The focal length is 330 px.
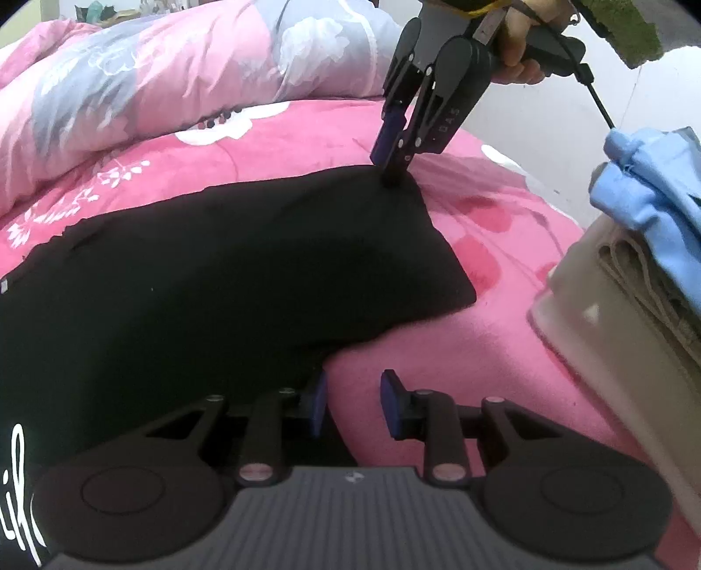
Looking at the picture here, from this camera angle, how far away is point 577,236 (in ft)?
0.82

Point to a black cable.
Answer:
(598, 103)

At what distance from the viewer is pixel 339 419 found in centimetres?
14.6

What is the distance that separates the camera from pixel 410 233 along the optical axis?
22.1 centimetres

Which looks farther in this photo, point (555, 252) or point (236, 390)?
point (555, 252)

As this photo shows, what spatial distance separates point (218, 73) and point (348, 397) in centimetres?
39.0

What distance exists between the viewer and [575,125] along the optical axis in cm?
72.6

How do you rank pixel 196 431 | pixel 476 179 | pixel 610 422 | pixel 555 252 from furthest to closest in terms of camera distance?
pixel 476 179
pixel 555 252
pixel 610 422
pixel 196 431

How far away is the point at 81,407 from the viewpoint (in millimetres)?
121

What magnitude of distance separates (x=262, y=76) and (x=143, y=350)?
367mm

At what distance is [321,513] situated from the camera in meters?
0.05

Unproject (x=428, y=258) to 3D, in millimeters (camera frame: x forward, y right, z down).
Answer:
(207, 51, -25)

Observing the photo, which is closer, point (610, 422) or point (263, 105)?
point (610, 422)

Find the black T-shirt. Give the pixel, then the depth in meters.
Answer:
(228, 281), 0.179 meters

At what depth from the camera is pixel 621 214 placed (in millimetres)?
93

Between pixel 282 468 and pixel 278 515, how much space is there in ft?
0.05

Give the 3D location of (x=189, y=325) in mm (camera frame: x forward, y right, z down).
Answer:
(160, -87, 15)

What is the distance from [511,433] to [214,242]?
0.19 m

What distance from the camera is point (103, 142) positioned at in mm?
272
